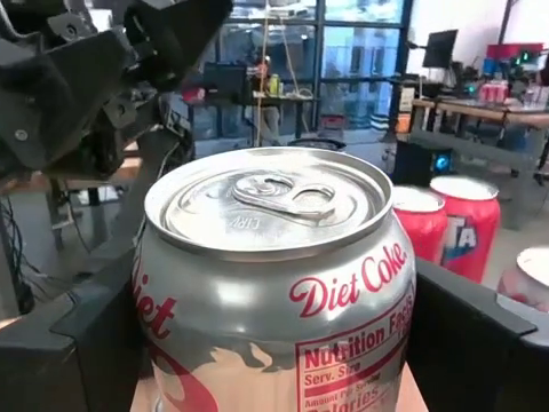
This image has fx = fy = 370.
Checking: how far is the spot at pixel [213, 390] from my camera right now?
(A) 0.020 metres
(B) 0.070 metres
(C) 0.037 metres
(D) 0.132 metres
(B)

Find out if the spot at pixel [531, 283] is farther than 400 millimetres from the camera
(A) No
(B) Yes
(A)

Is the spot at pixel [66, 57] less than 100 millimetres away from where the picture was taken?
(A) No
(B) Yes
(A)

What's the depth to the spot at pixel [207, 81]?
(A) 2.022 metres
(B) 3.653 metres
(B)

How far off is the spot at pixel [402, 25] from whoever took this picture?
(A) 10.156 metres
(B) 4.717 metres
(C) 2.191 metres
(B)

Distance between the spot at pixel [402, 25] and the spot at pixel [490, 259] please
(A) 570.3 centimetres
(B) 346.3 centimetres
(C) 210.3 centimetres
(B)

